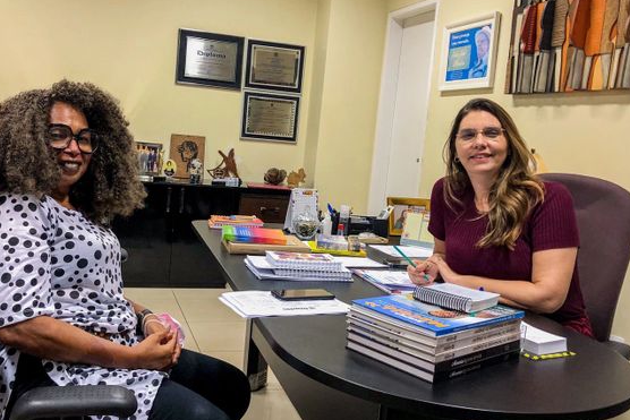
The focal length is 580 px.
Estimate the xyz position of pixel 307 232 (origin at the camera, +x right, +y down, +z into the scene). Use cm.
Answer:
(-3, 9, 230)

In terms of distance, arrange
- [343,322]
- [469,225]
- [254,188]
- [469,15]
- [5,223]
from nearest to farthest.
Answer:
[5,223] → [343,322] → [469,225] → [469,15] → [254,188]

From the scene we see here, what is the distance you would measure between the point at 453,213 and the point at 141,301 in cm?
242

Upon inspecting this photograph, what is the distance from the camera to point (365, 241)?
7.85ft

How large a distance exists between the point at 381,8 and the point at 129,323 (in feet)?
12.5

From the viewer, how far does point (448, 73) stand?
12.2ft

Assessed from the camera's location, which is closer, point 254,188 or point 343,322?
point 343,322

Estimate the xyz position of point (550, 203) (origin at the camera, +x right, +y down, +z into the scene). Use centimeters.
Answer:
(68, -2, 171)

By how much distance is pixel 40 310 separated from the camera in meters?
1.11

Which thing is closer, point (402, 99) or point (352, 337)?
point (352, 337)

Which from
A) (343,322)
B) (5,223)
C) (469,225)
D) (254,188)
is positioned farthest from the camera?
(254,188)

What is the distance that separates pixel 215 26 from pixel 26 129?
3.48 meters

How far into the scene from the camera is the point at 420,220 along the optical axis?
7.99 feet

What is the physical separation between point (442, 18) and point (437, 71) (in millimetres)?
347

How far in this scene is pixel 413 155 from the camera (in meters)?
4.30

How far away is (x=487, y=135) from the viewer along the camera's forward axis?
1851 millimetres

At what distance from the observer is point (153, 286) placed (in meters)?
4.06

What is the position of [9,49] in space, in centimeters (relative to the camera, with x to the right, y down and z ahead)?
(-220, -116, 404)

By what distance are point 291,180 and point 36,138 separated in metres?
3.31

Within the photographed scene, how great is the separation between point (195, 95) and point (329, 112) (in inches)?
41.7

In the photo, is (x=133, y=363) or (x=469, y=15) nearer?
(x=133, y=363)

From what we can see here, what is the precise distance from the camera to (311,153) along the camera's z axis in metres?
4.66

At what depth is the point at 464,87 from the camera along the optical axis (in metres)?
3.55
